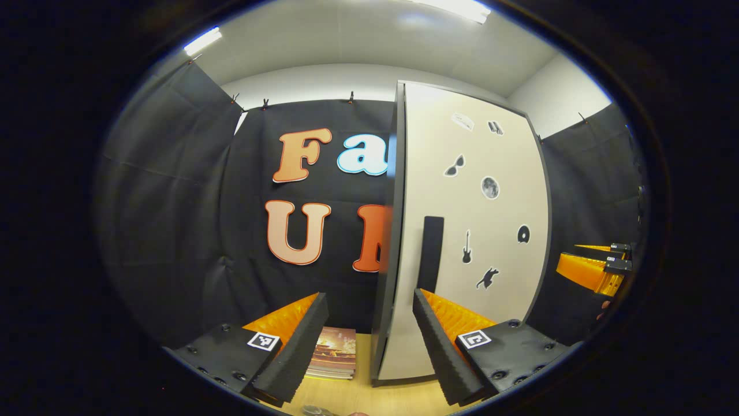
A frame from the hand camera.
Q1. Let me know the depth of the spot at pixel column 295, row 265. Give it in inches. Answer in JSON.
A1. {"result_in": 29.6}

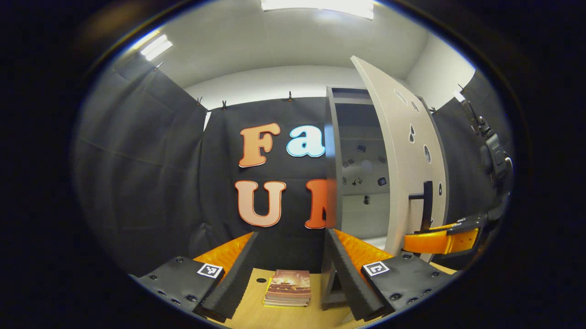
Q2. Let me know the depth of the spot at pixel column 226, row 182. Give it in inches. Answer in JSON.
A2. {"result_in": 35.3}

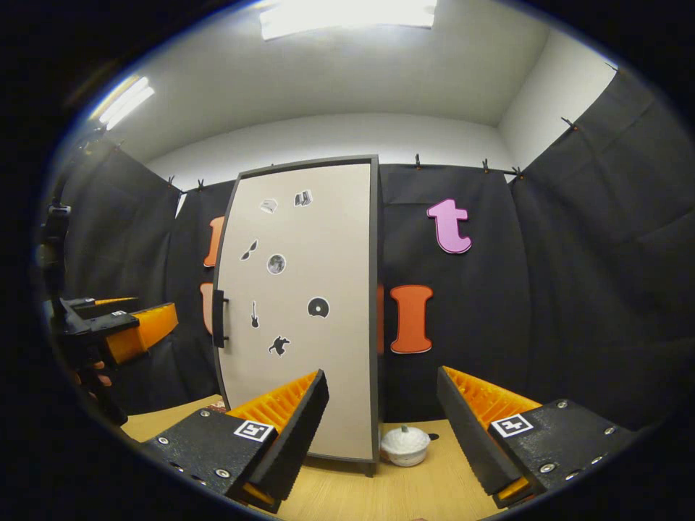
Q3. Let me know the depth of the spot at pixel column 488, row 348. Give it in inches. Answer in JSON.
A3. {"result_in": 31.0}

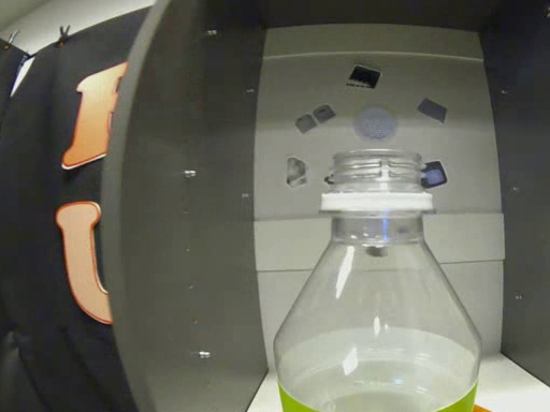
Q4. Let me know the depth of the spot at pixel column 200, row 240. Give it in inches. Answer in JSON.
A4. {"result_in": 12.2}

